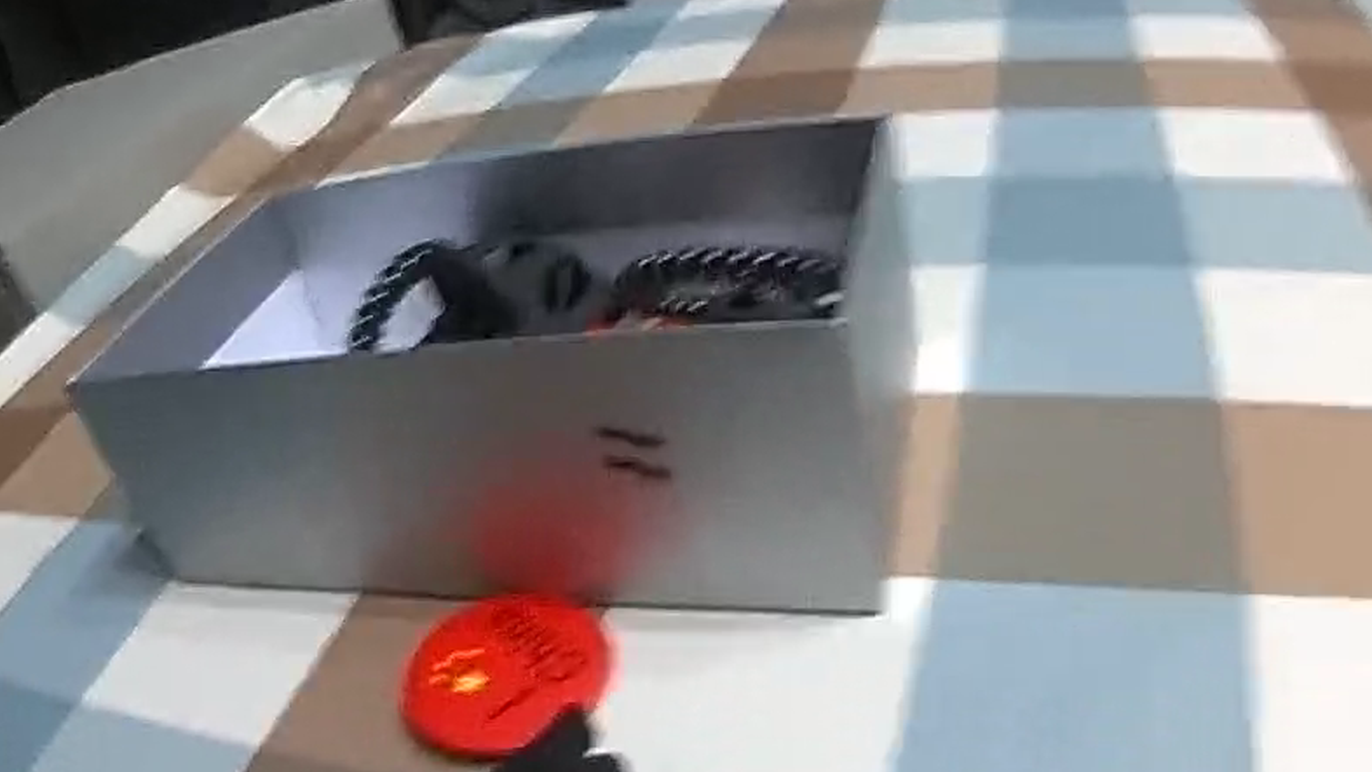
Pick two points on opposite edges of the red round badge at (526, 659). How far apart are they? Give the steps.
Real size ≈ 4.2 cm
Opposite edges: (409, 724), (597, 621)
Size in the image = √((597 − 409)² + (724 − 621)²) = 214 px
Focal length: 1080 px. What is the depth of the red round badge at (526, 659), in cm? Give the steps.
Depth = focal length × real size / size in the image = 1080 × 4.2 / 214 = 21.2 cm
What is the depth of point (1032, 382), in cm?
24.2
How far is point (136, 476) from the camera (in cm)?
24.4
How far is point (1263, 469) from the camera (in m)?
0.20
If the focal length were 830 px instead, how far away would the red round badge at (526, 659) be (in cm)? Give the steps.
Depth = focal length × real size / size in the image = 830 × 4.2 / 214 = 16.3 cm
